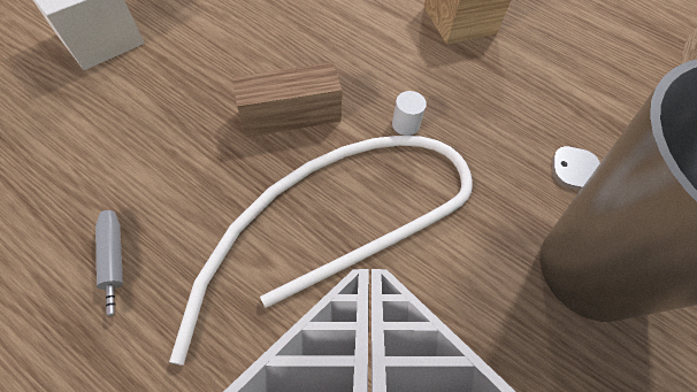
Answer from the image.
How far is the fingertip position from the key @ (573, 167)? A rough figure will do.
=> 166 millimeters
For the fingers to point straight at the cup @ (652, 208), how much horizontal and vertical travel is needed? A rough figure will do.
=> right: 85 millimeters; up: 21 millimeters
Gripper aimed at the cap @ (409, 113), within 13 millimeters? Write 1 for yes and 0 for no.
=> 0
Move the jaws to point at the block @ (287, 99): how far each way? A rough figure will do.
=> left: 42 millimeters; up: 31 millimeters
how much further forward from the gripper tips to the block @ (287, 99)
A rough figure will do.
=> 117 millimeters
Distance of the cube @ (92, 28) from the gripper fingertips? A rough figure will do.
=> 224 millimeters
